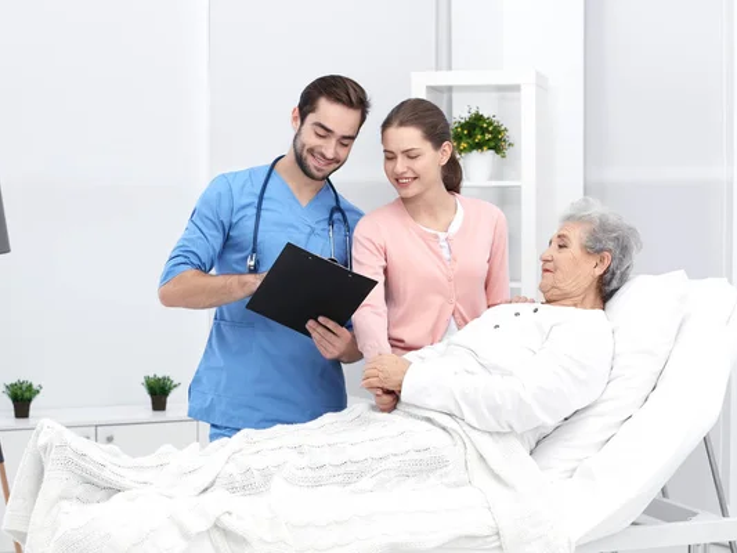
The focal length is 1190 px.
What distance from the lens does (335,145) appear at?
276cm

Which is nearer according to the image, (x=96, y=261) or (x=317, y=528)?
(x=317, y=528)

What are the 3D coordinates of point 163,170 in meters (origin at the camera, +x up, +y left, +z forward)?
(0.44, 0.86, 5.00)

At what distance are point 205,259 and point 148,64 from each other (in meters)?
2.41

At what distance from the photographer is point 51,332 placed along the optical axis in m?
4.81

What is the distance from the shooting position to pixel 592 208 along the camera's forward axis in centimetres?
287

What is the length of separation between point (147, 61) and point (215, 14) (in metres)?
0.38

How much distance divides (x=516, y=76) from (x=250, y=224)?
1.68 m

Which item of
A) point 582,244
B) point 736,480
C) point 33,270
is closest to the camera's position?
point 582,244

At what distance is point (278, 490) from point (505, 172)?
2.34 meters

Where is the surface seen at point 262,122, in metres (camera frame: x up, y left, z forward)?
(0.62, 0.43, 4.79)

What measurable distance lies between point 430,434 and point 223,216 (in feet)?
2.44

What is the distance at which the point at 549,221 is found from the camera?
4.30m

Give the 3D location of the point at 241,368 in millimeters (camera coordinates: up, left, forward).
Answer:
(-216, 299, 2805)

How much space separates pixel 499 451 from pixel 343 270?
50cm

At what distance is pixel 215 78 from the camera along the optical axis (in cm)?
484

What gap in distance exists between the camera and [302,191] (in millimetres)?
2887

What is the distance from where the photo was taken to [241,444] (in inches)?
95.3

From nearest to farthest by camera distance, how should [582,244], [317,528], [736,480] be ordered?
1. [317,528]
2. [582,244]
3. [736,480]

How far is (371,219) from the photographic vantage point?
113 inches

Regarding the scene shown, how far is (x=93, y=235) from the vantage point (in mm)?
4877

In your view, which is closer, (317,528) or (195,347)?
(317,528)

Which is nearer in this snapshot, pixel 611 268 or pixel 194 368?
pixel 611 268
